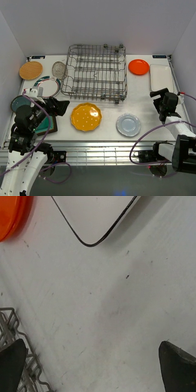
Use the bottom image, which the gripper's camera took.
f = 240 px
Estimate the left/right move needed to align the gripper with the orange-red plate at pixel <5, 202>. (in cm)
left 13.5 cm
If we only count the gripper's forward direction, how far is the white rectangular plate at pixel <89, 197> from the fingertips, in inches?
around 6.6 in
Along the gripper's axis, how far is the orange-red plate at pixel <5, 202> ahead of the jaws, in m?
around 0.264 m
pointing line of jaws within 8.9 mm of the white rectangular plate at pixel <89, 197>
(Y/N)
N
